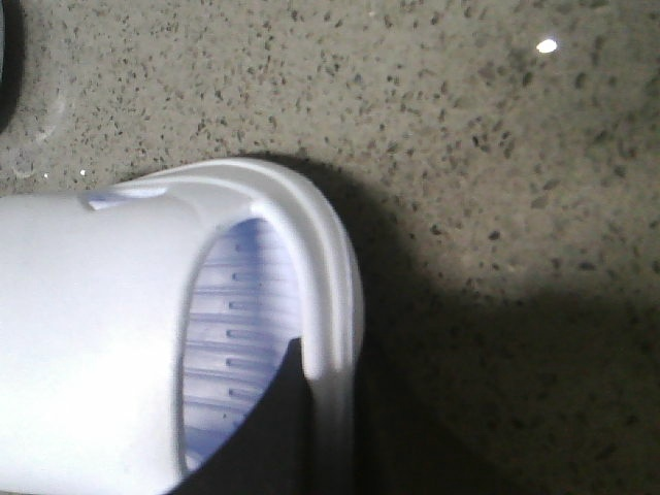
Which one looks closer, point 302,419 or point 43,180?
point 302,419

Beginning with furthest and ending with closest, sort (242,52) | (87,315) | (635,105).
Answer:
(242,52) > (87,315) > (635,105)

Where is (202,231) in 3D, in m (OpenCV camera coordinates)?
(-0.032, -0.001, 0.123)

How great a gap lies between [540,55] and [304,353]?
0.08 metres

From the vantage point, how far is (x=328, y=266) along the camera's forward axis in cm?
10.4

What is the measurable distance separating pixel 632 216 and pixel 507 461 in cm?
5.8

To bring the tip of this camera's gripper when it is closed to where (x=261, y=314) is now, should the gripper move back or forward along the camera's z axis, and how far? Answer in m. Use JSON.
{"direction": "forward", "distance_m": 0.025}

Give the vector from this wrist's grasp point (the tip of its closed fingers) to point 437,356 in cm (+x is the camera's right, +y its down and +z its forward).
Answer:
(2.4, -0.3, 0.4)

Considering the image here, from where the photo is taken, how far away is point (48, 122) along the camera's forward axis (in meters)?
0.24

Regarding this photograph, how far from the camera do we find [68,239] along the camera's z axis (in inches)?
5.36

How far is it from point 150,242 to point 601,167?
0.10 metres

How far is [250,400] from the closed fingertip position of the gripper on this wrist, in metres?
0.04

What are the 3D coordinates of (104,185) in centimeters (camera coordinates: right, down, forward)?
(-9.4, -2.1, 20.8)

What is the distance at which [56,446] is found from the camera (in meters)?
0.12

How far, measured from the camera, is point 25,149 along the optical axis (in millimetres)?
252

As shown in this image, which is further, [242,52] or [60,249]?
[242,52]

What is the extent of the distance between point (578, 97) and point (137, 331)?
0.357 ft

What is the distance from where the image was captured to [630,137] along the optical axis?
9.8 centimetres

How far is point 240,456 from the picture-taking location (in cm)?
7.0

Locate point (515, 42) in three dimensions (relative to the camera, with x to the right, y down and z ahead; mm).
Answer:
(39, -42, 111)

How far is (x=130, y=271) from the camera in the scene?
0.12 metres

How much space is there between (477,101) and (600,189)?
0.107ft

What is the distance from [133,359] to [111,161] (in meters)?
0.11

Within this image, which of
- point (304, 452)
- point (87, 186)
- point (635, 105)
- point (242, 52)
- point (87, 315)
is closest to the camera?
point (304, 452)

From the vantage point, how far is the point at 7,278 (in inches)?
5.40

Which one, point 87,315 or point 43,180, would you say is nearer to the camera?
point 87,315

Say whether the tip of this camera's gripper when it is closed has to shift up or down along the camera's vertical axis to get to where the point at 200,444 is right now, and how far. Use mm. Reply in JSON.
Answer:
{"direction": "down", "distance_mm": 26}
